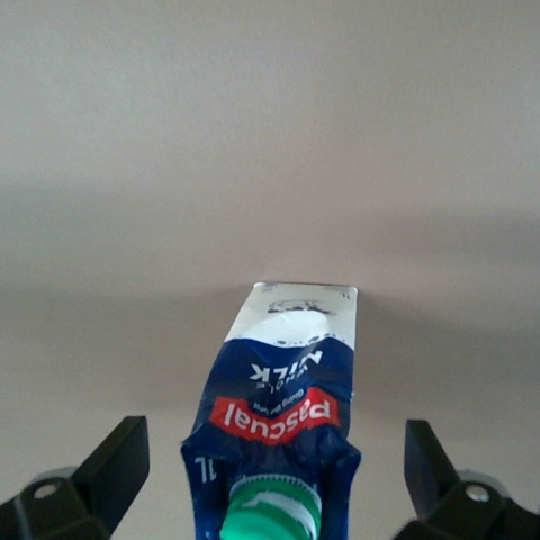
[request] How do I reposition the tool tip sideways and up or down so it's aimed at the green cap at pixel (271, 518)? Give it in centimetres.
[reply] 0.1 cm to the left / 1.3 cm down.
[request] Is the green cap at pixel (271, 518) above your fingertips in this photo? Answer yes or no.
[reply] No.
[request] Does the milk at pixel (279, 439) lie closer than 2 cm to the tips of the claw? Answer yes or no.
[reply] Yes.
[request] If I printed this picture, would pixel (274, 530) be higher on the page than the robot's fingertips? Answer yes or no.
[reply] No.
